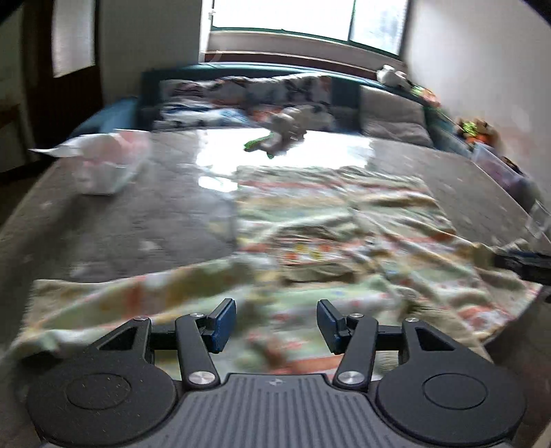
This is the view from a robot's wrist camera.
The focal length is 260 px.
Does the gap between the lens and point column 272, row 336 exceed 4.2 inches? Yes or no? yes
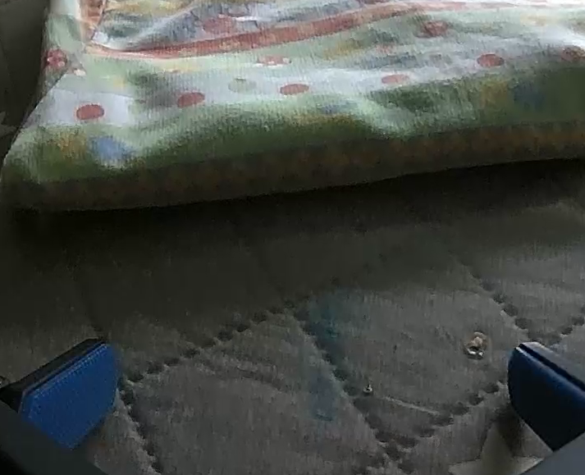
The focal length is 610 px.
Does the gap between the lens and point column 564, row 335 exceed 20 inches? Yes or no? no
